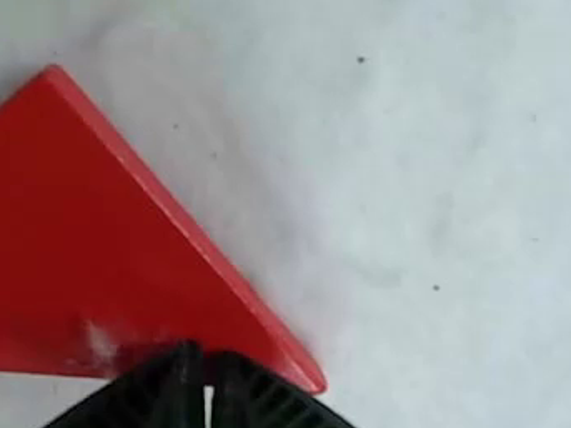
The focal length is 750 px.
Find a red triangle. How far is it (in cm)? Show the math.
Location: (25, 253)
Edge pixels: (28, 371), (51, 67)
Size in the image = sqrt((51 - 28)^2 + (371 - 67)^2) = 305 px
Real size: about 4.8 cm
Depth = focal length * real size / size in the image = 750 * 4.8 / 305 = 11.8 cm
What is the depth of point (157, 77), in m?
0.115
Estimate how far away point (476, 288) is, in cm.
12.8
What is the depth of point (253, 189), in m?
0.121
